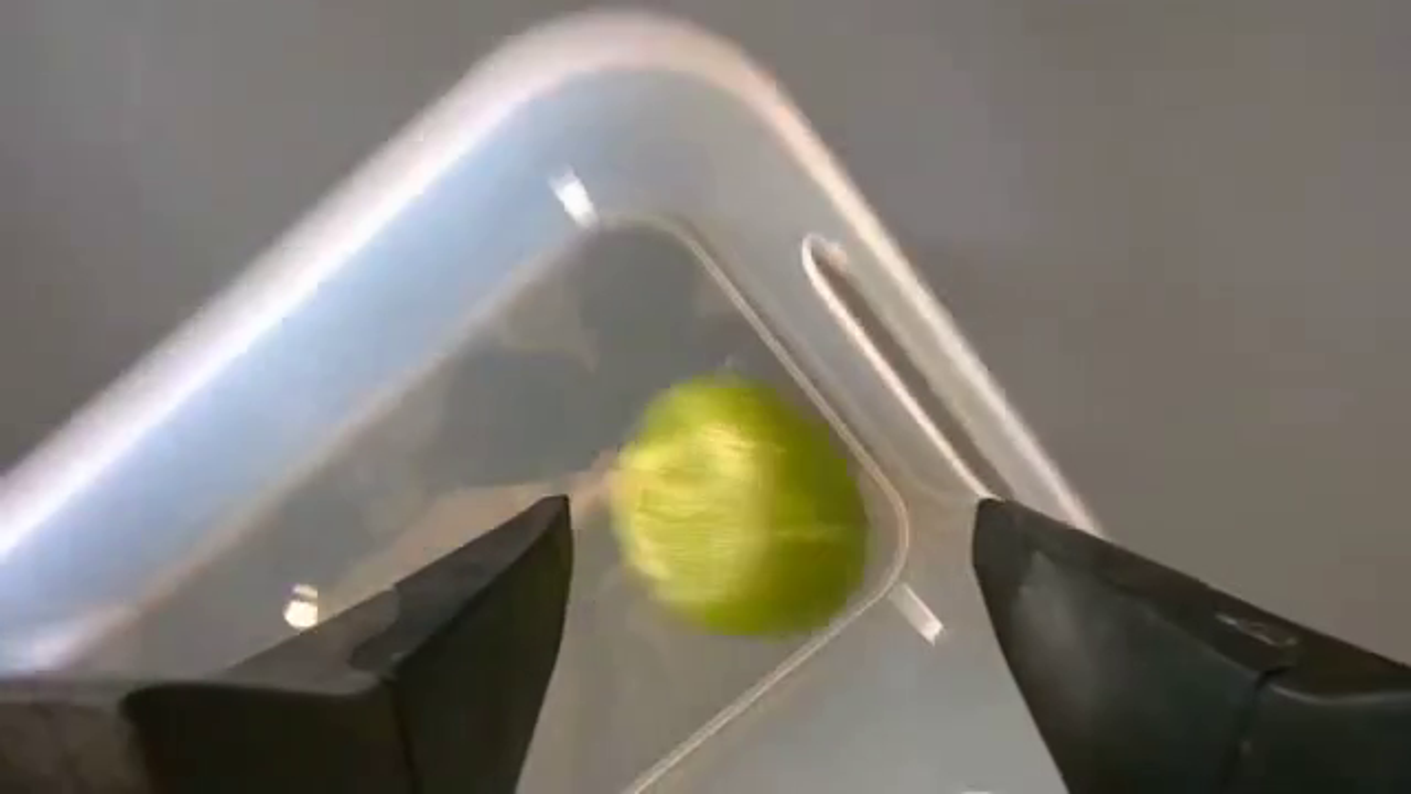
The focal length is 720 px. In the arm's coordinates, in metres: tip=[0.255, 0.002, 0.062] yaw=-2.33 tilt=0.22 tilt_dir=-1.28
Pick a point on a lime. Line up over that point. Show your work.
Lime: pixel (739, 506)
Going straight down, the gripper lands at: (742, 469)
Offset right in the image ≈ -0.001 m
Offset up in the image ≈ -0.006 m
Image right, in the arm's axes = (cos(yaw), sin(yaw)) = (cos(-2.33), sin(-2.33)) = (-0.688, -0.725)
Image up, in the arm's axes = (-sin(yaw), cos(yaw)) = (0.725, -0.688)
Move = offset right × image right + offset up × image up = -0.001 × (-0.688, -0.725) + (-0.006) × (0.725, -0.688) = (-0.004, 0.005) m
Target = tip + move = (0.255, 0.002) + (-0.004, 0.005) = (0.251, 0.007) m
Length of the move = √((-0.004)² + 0.005²) = 0.006 m
Lined up already (within 0.02 m)? 0.006 < 0.02, so yes
